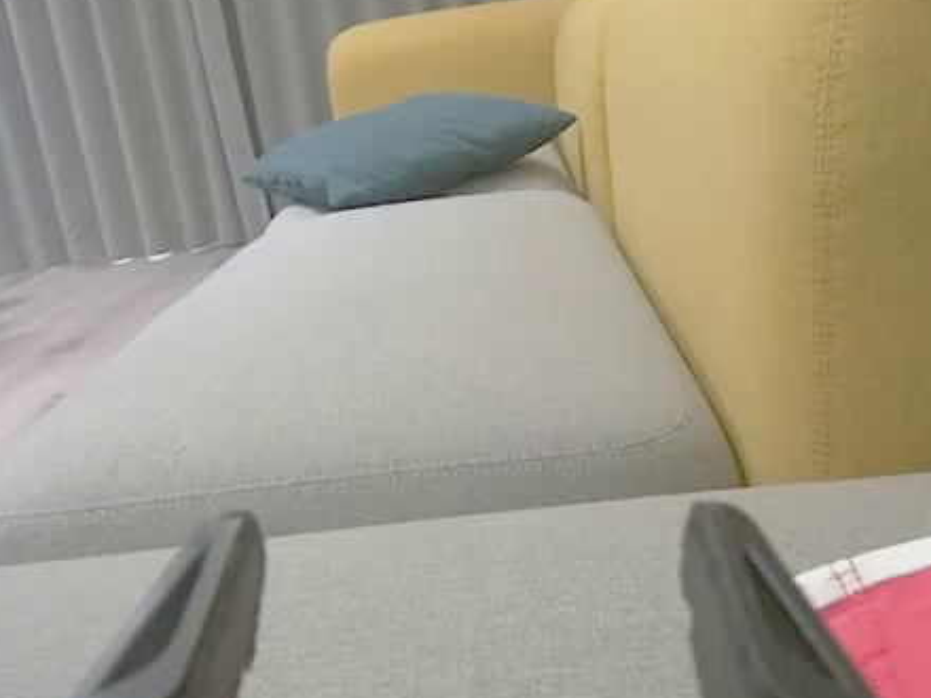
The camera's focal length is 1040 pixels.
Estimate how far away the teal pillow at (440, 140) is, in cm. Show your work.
Real span ≈ 53.4 cm
Endpoints: (267, 193), (551, 107)
Span in pixels = √((551 − 267)² + (193 − 107)²) = 297 px
Distance = focal length × real span ÷ span in pixels = 1040 × 53.4 ÷ 297 = 187.0 cm
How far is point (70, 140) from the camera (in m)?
3.836
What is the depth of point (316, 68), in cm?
372.7
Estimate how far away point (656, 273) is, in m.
1.080
